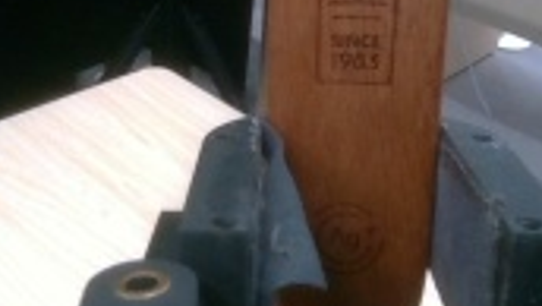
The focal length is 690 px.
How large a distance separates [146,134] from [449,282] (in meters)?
0.611

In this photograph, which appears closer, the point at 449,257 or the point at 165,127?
the point at 449,257

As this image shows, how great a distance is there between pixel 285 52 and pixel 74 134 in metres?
0.616

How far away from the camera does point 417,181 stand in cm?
9.4

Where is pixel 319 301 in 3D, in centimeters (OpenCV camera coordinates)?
(0.7, 2.0, 9.4)

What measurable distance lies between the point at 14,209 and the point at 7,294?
0.093m

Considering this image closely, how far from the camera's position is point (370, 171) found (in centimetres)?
9.3

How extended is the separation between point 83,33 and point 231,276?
150.6 cm

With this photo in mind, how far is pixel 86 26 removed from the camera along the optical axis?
4.906 feet

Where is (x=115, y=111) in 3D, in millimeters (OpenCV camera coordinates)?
(-160, -43, 709)

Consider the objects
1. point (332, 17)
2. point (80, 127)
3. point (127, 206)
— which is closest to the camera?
point (332, 17)

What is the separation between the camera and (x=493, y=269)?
0.248 feet

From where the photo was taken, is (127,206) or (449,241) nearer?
(449,241)

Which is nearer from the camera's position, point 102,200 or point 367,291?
point 367,291

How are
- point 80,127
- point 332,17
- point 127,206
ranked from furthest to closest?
1. point 80,127
2. point 127,206
3. point 332,17

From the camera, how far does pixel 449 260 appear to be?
0.300ft

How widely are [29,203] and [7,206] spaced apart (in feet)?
0.058

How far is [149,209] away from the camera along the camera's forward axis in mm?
594

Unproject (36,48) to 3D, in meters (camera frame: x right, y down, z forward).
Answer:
(-0.480, -0.214, 1.403)

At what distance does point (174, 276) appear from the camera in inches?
2.83

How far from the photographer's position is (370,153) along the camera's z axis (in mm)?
92

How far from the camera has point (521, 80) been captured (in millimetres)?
2405

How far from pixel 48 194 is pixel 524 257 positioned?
57.1cm
